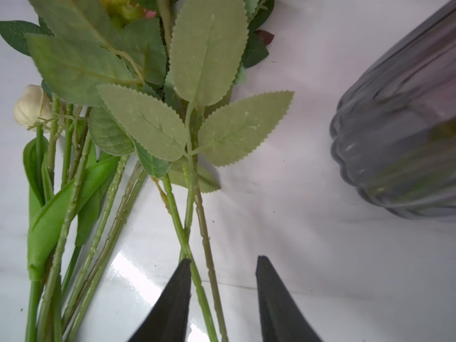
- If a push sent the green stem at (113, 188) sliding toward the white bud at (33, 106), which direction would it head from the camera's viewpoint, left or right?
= left
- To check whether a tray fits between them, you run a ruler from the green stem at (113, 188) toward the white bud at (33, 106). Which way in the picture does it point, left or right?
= left
